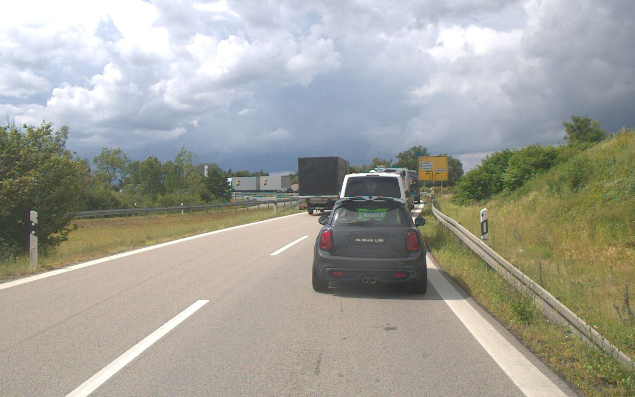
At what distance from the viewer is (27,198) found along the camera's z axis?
18442 millimetres

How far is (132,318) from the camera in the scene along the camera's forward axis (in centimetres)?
714

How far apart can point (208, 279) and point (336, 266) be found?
8.92ft

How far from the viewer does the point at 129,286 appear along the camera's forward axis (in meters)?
9.68

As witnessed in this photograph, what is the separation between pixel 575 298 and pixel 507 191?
151ft

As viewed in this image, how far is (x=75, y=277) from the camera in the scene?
35.6ft

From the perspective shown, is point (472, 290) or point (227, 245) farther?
point (227, 245)

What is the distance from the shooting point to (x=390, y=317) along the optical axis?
24.0 feet

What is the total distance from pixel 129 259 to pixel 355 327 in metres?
8.19

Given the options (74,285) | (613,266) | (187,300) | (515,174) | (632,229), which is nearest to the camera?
(187,300)

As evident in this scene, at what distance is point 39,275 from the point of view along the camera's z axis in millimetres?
10886

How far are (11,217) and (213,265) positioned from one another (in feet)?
32.7

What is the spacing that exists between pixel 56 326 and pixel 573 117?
222 ft

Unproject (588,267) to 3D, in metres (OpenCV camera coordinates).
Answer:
(5.15, 1.25, 11.52)

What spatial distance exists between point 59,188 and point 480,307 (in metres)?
17.8

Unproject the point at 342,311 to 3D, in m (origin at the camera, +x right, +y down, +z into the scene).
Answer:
(0.32, 1.38, 7.71)

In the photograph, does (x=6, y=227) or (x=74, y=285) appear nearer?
(x=74, y=285)

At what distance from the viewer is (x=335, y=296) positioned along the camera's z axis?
893cm

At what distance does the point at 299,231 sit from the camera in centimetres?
2219

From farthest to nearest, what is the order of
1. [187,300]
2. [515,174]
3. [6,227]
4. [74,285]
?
[515,174] > [6,227] > [74,285] > [187,300]

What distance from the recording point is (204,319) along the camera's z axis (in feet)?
23.7

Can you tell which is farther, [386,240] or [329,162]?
[329,162]

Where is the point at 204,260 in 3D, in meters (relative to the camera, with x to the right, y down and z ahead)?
(-2.50, 1.31, 13.27)
